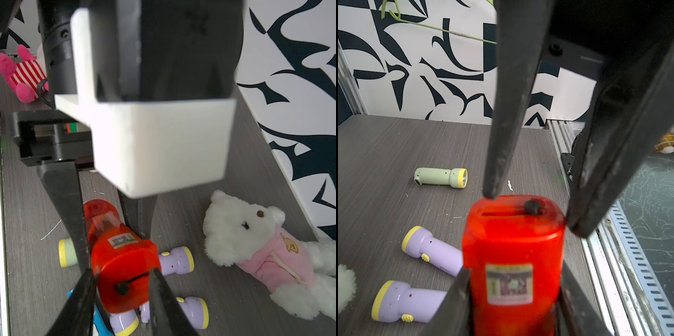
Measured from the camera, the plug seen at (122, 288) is 9.6cm away.
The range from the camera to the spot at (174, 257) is 37.3cm.
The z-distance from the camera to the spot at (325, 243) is 49.1cm.
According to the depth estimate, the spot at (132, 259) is 9.9cm from the camera.
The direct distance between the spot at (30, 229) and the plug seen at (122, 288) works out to 34.6cm.
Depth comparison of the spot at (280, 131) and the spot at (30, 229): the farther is the spot at (280, 131).
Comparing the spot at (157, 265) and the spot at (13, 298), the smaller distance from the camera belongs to the spot at (157, 265).
